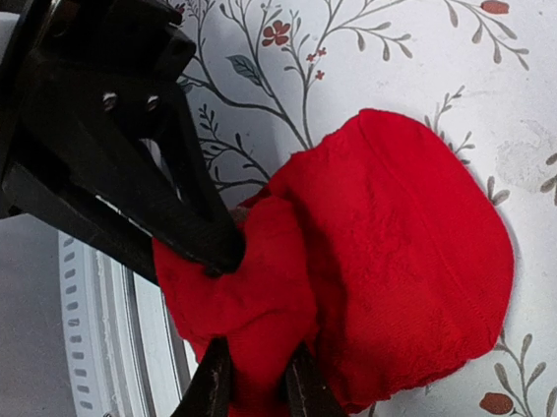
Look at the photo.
side shift to align with the red knit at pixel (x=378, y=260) (millimeters) ... 34 right
